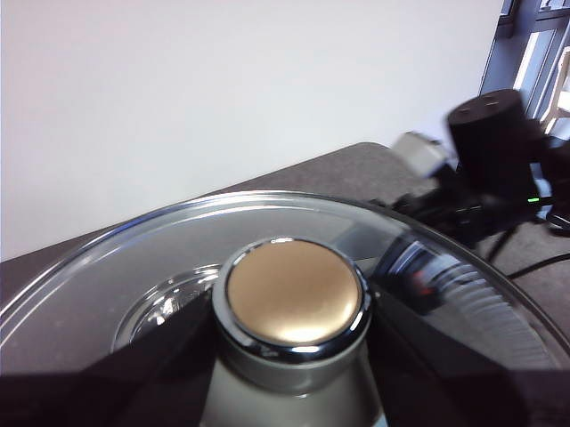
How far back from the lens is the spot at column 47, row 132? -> 28.0 inches.
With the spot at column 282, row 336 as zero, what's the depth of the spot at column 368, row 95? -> 42.8 inches.
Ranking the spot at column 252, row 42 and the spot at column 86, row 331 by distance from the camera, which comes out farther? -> The spot at column 252, row 42.
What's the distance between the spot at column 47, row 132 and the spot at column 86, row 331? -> 26.5 inches.
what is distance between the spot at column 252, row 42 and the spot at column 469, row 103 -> 24.8 inches.
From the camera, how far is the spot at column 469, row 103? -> 14.0 inches.
